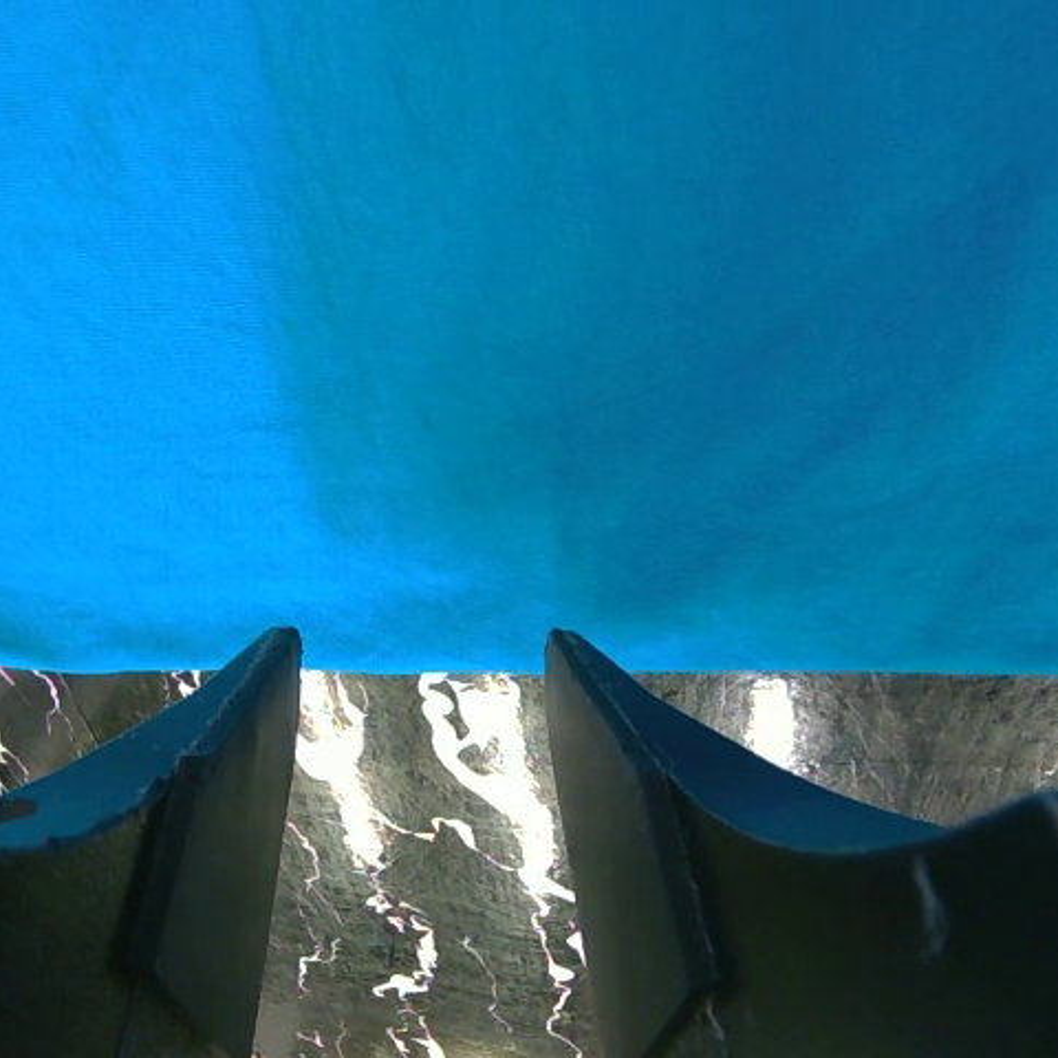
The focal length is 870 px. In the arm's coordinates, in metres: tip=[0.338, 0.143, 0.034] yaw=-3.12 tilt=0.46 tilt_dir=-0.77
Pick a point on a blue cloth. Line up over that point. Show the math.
Blue cloth: pixel (424, 336)
Spot straight below the gripper: (459, 578)
Gap right in the picture ≈ -0.006 m
Gap up in the picture ≈ 0.048 m
Picture right, in the arm's axes = (cos(yaw), sin(yaw)) = (cos(-3.12), sin(-3.12)) = (-1.000, -0.022)
Picture up, in the arm's axes = (-sin(yaw), cos(yaw)) = (0.022, -1.000)
Move = gap right × picture right + gap up × picture up = -0.006 × (-1.000, -0.022) + 0.048 × (0.022, -1.000) = (0.007, -0.048) m
Goal = tip + move = (0.338, 0.143) + (0.007, -0.048) = (0.345, 0.095) m
Length of the move = √(0.007² + (-0.048)²) = 0.049 m
Lined up before moving (within 0.02 m)? 0.049 ≥ 0.02, so no
